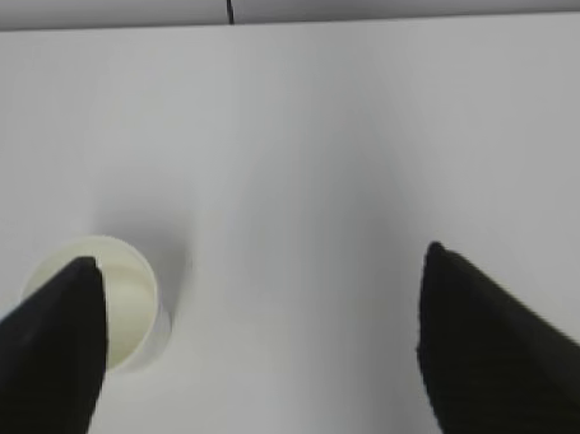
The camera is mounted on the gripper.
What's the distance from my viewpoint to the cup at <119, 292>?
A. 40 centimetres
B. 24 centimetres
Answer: A
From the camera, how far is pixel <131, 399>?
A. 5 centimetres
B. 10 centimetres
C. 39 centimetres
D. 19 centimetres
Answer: C
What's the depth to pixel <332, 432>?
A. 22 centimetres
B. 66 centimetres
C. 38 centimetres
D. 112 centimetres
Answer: C
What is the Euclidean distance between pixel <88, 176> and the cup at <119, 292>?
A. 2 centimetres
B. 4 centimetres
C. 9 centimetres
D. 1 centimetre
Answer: C
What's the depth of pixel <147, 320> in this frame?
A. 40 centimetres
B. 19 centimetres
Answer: A
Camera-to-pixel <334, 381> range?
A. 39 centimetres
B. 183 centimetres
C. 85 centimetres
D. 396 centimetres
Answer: A
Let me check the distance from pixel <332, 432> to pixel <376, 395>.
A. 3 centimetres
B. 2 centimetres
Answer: A
